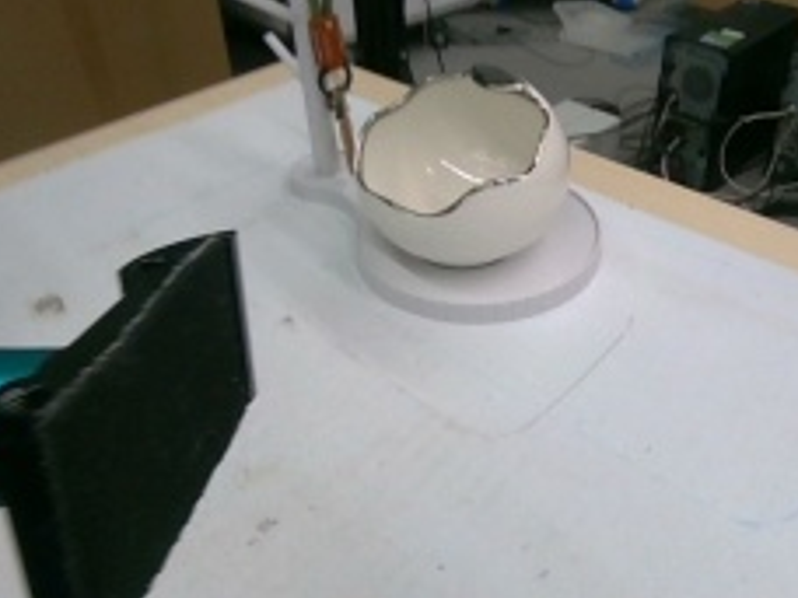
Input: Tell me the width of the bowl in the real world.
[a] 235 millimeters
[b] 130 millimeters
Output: b
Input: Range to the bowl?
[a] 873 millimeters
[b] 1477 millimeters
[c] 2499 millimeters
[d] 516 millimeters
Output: d
